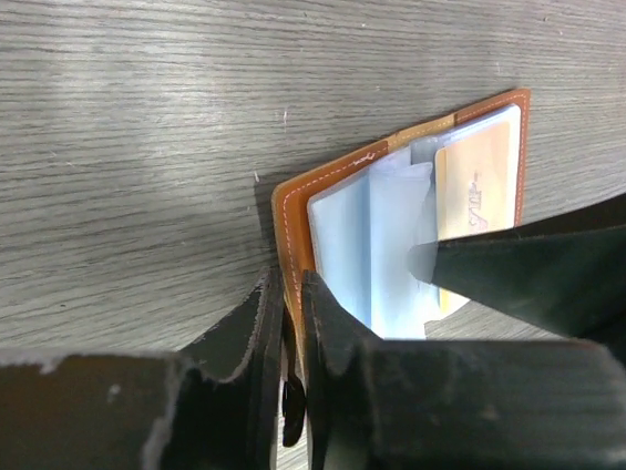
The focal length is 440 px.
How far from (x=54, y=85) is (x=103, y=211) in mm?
35

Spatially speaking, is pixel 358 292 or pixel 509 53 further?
pixel 509 53

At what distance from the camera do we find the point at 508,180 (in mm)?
220

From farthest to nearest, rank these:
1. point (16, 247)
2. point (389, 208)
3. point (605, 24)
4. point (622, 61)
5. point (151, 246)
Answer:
point (622, 61) > point (605, 24) > point (389, 208) > point (151, 246) > point (16, 247)

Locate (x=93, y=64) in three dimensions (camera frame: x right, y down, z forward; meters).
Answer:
(-0.057, -0.044, 0.109)

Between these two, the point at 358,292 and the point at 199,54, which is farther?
the point at 358,292

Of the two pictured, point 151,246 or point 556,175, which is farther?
point 556,175

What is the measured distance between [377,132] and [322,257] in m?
0.056

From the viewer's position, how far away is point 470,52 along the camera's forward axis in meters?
0.192

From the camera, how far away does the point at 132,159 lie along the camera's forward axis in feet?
0.400

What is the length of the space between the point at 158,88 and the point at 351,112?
0.237 feet

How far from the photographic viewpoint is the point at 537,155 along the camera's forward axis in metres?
0.252

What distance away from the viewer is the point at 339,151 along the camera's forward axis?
6.51 inches

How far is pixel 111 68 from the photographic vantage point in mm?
112

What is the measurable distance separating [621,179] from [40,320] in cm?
38.5

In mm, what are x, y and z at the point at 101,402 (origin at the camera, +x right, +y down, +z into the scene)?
(-15, 12, 31)

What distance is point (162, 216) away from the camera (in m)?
0.132

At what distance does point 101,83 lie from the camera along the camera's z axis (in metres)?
0.112

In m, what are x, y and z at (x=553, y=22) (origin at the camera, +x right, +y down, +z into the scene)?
(0.123, -0.109, 0.222)

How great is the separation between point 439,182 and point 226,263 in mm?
97

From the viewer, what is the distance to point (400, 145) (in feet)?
0.584

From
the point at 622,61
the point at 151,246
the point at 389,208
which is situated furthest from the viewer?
the point at 622,61

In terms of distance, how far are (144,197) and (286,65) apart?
2.46 inches
